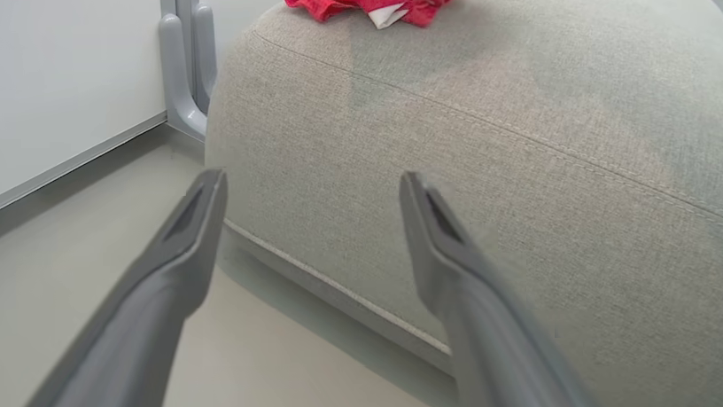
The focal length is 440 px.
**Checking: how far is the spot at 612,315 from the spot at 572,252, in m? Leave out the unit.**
0.05

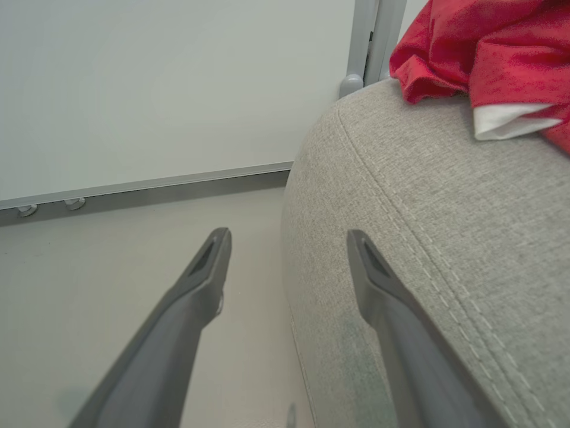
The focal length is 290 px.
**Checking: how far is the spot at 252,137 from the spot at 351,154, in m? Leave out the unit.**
0.37

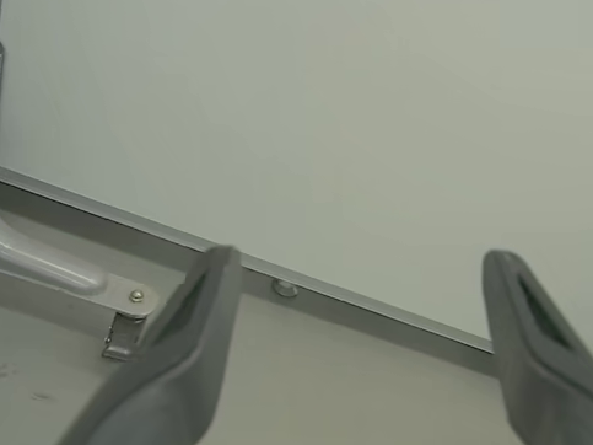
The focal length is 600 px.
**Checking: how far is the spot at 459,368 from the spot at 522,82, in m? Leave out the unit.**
0.45

